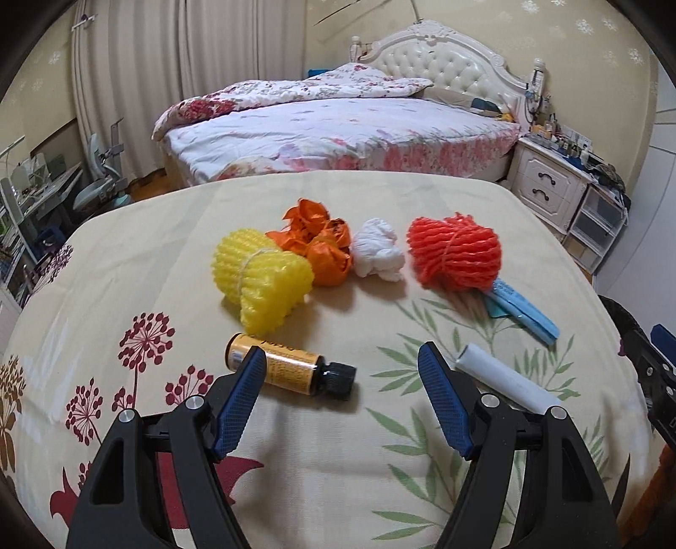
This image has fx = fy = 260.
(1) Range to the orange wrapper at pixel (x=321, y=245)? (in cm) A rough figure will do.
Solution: 17cm
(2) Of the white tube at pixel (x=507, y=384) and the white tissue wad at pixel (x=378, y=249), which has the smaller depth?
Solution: the white tube
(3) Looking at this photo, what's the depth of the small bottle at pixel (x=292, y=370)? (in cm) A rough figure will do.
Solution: 12cm
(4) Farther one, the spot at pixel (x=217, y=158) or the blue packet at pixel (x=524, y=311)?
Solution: the spot at pixel (x=217, y=158)
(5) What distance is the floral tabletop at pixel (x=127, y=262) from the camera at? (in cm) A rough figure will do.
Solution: 21cm
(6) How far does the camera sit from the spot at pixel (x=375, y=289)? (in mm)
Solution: 189mm
